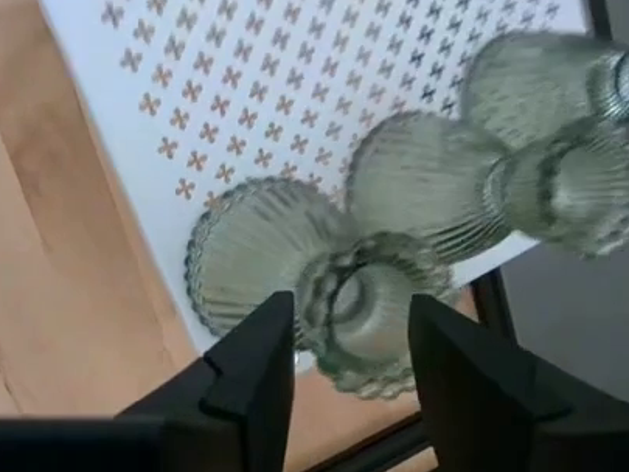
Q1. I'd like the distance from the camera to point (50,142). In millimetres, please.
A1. 301

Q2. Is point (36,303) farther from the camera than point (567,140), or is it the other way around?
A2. point (36,303)

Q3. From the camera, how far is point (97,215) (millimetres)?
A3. 314

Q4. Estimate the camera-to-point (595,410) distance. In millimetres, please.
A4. 61

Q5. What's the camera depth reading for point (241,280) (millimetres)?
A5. 181

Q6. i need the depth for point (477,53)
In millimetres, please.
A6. 225

